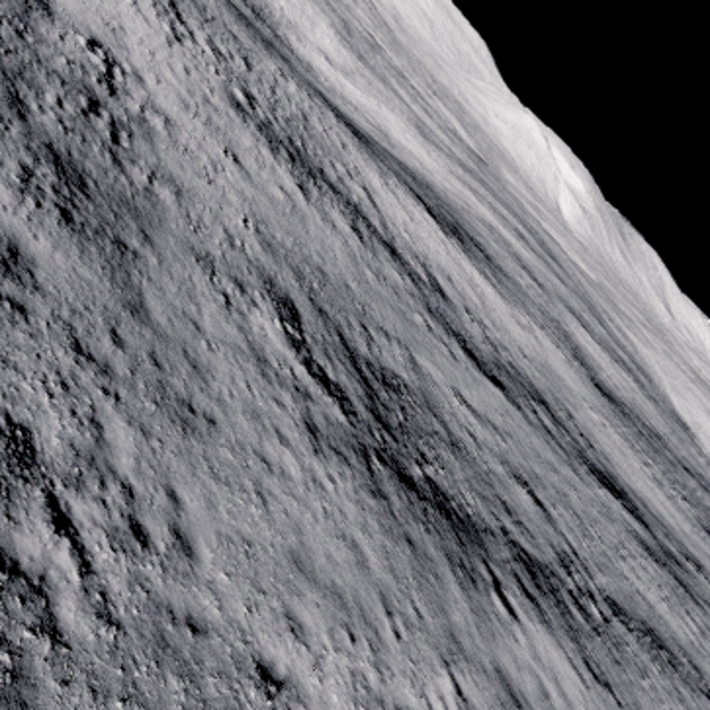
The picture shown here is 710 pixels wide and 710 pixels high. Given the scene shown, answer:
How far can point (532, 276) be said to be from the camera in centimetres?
7326

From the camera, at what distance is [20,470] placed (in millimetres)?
8075

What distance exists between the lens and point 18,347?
9353 mm

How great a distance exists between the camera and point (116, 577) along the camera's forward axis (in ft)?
27.0

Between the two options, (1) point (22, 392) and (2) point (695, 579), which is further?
(2) point (695, 579)

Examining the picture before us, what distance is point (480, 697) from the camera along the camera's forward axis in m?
12.8

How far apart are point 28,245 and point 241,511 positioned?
6.36 m

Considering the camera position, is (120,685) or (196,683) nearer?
(120,685)

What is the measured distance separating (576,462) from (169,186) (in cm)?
2307

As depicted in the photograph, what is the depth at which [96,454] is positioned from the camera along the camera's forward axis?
30.3ft

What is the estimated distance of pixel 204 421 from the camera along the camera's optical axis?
11823mm

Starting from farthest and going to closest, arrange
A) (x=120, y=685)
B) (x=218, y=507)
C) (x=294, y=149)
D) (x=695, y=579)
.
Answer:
(x=695, y=579), (x=294, y=149), (x=218, y=507), (x=120, y=685)

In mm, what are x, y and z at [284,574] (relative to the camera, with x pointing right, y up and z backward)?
(-1252, -3595, -10790)

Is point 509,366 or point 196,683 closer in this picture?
point 196,683

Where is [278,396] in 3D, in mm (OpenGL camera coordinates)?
(-1843, -892, -14544)

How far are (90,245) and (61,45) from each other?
899 centimetres

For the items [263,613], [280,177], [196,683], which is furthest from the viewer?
[280,177]

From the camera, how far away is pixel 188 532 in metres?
9.71

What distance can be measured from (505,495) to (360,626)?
10.7 metres

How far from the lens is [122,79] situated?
62.9 ft

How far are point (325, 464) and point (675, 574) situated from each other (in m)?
23.1

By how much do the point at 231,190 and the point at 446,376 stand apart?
432 inches

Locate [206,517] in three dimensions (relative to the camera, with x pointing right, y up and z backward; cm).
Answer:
(-247, -259, -1022)
